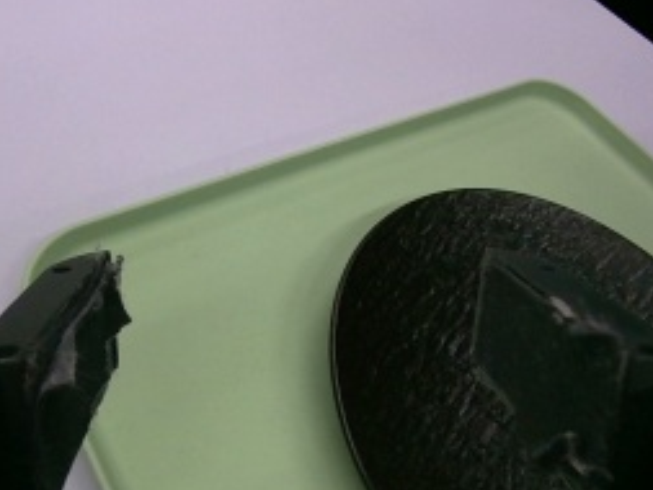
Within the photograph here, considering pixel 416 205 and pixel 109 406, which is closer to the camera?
pixel 109 406

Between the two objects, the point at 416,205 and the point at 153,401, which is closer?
the point at 153,401

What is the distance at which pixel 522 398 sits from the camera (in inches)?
3.52

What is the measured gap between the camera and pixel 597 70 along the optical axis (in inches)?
18.16

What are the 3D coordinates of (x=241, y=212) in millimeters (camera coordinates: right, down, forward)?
(-42, -16, 272)

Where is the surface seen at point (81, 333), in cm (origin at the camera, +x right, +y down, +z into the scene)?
(-3.6, 1.3, 7.8)

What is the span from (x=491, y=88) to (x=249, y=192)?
0.21 m

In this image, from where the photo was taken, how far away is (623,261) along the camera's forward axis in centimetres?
30.7

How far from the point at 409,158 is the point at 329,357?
0.15 meters

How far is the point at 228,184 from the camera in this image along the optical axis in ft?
0.89

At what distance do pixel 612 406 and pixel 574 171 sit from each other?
0.33m

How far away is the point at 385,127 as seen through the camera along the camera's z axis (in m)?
0.33

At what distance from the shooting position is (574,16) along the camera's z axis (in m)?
0.50

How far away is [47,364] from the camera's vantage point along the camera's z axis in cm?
6.8

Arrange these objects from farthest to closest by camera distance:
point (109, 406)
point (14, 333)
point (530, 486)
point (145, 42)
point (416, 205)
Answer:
point (145, 42), point (416, 205), point (530, 486), point (109, 406), point (14, 333)

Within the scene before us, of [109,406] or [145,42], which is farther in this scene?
[145,42]

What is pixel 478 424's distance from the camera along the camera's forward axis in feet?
0.77

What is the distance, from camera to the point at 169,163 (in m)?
0.28

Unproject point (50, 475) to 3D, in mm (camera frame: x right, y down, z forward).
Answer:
(-36, 30, 68)

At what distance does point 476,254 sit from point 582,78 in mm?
238

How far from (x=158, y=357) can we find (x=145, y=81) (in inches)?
6.62

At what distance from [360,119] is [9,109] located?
19.7cm

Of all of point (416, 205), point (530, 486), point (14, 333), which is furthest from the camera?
point (416, 205)
